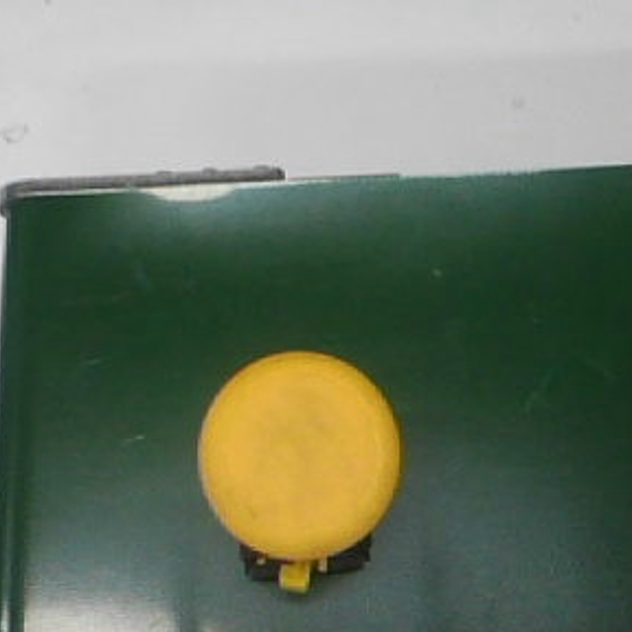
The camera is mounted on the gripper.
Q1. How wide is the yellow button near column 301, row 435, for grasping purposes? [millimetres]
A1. 42 millimetres

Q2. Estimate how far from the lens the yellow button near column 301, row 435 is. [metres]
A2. 0.228 metres

